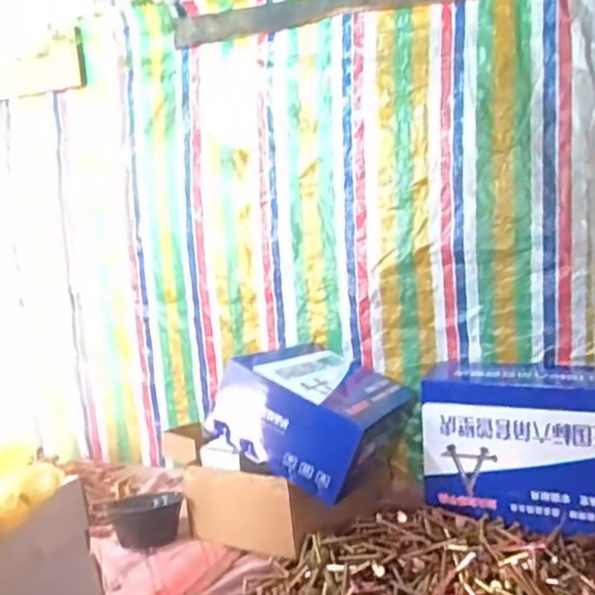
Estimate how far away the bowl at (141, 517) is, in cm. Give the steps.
Opposite edges: (108, 513), (180, 513)
Actual size ≈ 15.1 cm
Size in pixels = 180 − 108 = 72 px
Focal length ≈ 610 px
Distance = focal length × actual size / size in pixels = 610 × 15.1 / 72 = 127.9 cm
